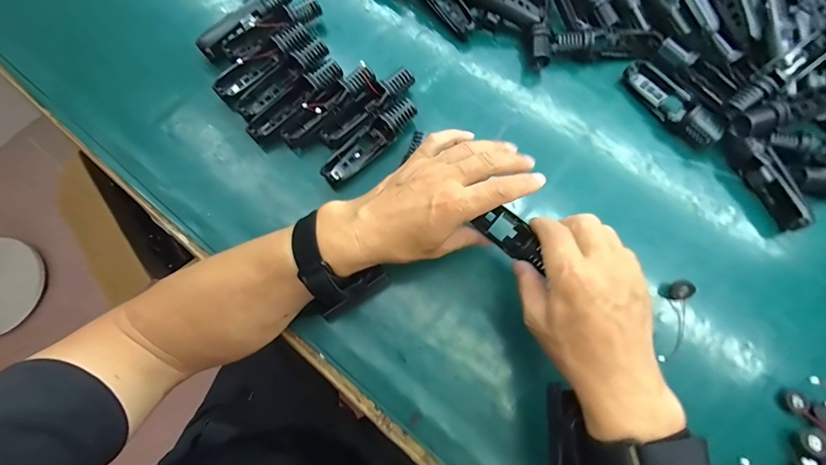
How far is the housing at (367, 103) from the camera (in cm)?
41.0
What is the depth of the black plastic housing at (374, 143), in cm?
39.8
